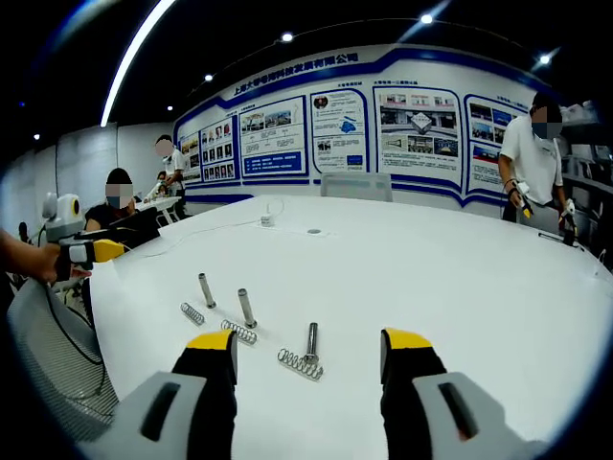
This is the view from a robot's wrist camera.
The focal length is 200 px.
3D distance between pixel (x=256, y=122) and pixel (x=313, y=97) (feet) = 3.1
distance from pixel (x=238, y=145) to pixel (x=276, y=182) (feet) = 3.1
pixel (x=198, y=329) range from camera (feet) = 0.8
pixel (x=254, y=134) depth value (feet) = 8.5
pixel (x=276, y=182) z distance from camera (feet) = 8.9
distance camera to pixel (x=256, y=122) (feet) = 8.2
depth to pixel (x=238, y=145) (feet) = 9.1
